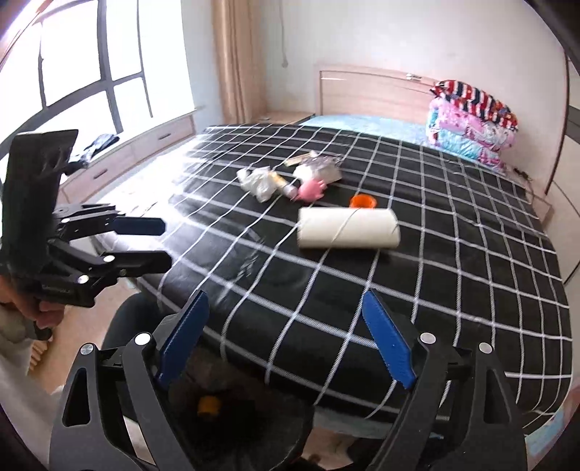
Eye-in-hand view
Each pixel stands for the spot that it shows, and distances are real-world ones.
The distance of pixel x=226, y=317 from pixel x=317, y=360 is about 86 millimeters.
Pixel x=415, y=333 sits 73 millimeters from the camera.
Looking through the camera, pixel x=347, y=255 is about 216 millimeters away.
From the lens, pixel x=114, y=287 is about 1063 millimeters away.
